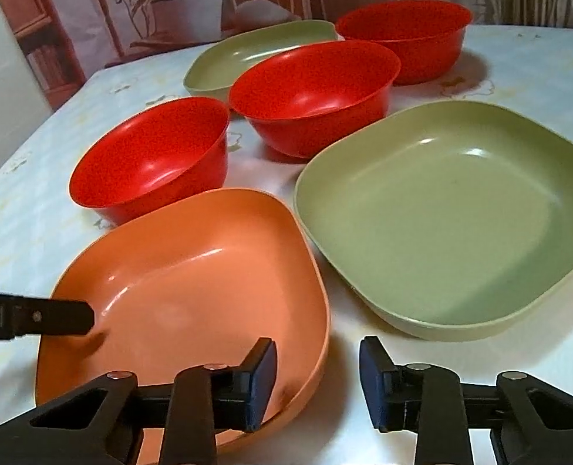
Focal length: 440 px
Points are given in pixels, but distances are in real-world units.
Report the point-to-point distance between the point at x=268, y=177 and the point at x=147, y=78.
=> about 335 mm
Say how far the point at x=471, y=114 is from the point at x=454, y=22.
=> about 153 mm
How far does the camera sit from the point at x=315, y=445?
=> about 160 mm
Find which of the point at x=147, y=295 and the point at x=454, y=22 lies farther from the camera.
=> the point at x=454, y=22
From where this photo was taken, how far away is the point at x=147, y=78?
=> about 534 mm
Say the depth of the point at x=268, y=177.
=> about 298 mm
